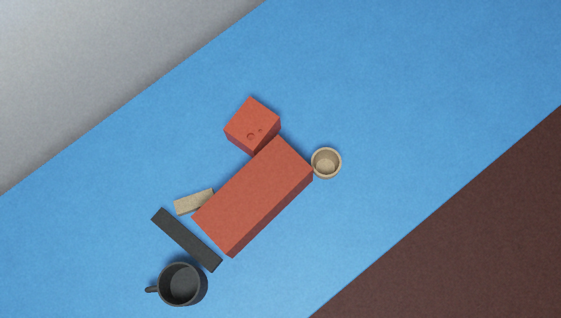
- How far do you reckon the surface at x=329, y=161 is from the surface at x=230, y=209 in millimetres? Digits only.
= 246
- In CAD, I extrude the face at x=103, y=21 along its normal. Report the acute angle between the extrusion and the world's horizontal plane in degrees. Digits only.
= 0
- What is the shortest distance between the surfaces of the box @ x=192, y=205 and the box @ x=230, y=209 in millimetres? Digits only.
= 7
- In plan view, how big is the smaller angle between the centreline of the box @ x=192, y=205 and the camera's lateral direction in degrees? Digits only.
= 19
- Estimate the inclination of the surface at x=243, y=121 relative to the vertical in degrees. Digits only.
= 90
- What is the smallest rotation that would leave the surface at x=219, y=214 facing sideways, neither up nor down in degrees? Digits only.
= 90
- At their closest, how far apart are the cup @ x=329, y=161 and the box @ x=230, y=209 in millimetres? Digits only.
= 7
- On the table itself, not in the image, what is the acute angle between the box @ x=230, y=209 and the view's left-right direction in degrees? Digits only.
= 44
